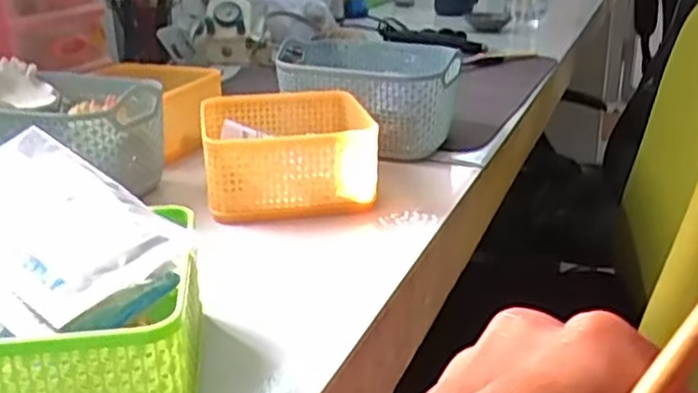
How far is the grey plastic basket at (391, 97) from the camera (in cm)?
69.9
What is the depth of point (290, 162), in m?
0.56
